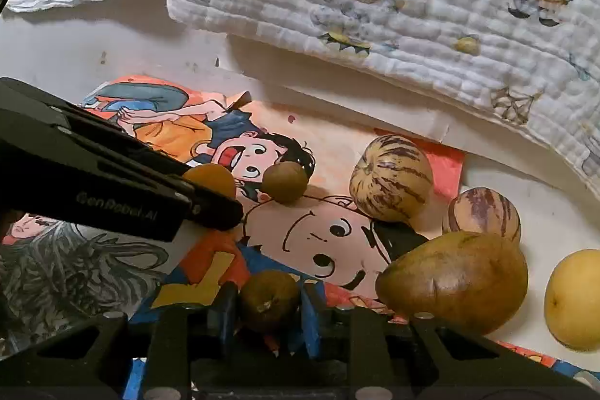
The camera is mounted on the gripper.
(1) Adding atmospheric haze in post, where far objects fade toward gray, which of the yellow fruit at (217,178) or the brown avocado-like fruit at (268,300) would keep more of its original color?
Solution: the brown avocado-like fruit
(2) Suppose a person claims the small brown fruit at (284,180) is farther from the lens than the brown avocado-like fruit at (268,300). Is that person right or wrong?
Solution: right
